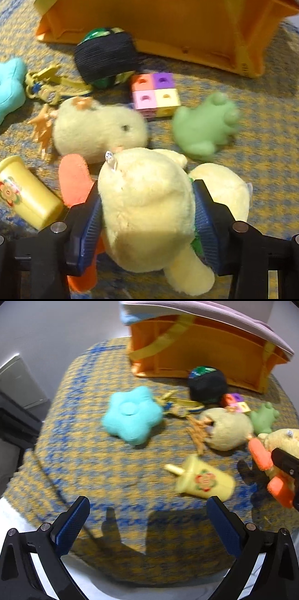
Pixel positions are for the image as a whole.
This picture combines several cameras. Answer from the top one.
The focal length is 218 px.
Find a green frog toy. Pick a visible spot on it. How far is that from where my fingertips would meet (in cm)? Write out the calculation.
Where the fingertips would meet: at (149, 190), depth ≈ 12.9 cm
Green frog toy: at (202, 127), depth ≈ 17.8 cm
Forward = object depth - fingertip depth = 17.8 - 12.9 = 4.9 cm
Right of the fingertips ≈ 4.5 cm
Down from the fingertips ≈ -3.8 cm
Straight-line distance = √(forward² + right² + down²) = √(4.9² + 4.5² + (-3.8)²) = 7.7 cm
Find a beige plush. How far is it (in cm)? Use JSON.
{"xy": [96, 131], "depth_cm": 15.0}
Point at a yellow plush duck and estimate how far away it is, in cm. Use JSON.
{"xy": [149, 205], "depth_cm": 9.5}
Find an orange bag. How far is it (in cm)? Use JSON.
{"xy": [163, 4], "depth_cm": 18.5}
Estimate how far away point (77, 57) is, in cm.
18.3
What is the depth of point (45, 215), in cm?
13.3
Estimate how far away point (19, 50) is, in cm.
23.5
